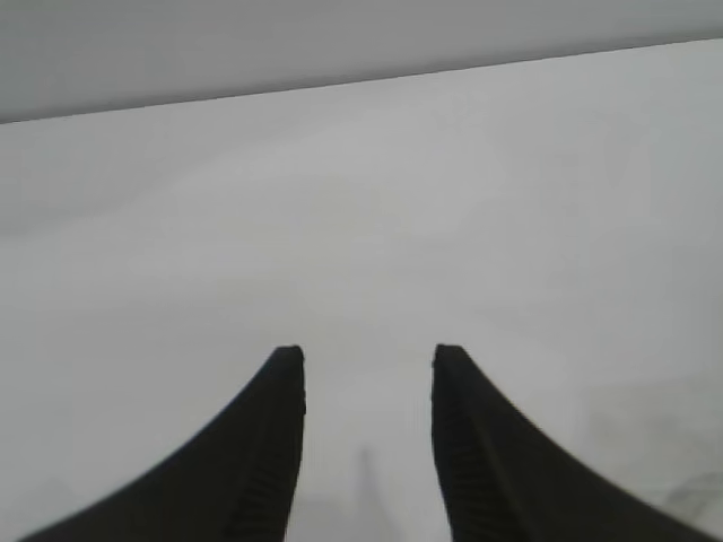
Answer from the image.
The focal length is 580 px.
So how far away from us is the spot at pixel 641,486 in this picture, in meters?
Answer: Roughly 0.273 meters.
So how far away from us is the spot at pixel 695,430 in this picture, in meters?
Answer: Roughly 0.283 meters.
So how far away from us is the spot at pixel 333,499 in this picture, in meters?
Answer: Roughly 0.284 meters.
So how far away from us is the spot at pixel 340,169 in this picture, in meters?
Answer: Roughly 0.390 meters.
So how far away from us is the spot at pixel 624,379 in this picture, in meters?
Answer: Roughly 0.300 meters.
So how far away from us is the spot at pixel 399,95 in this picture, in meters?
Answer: Roughly 0.419 meters.
